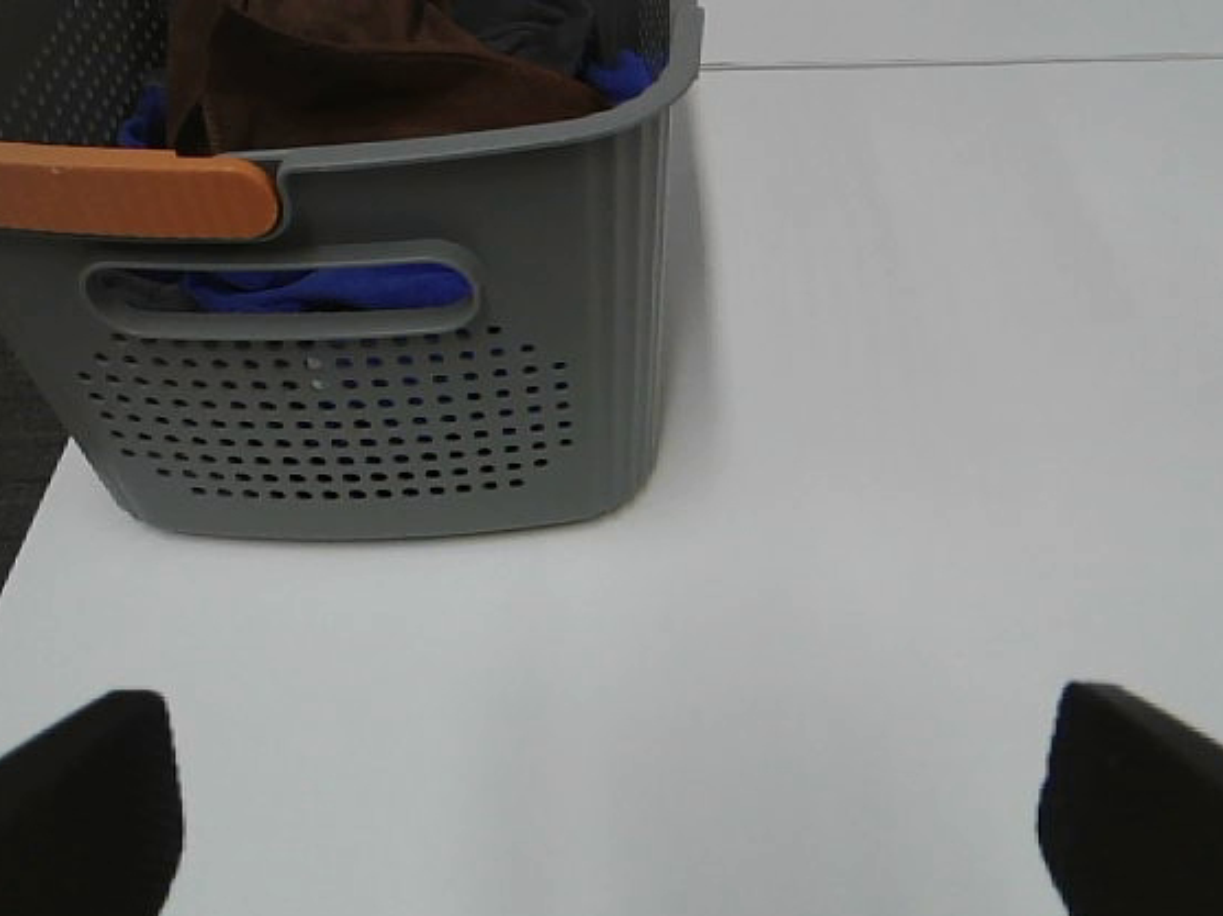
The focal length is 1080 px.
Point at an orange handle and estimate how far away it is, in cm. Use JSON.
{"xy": [91, 190], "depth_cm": 30.3}
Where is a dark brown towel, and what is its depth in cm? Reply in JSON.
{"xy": [365, 69], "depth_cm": 47.2}
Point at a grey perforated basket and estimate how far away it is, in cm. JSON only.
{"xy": [374, 420], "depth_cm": 39.2}
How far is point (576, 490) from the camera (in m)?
0.441
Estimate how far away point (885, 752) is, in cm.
39.0
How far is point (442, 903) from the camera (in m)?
0.361
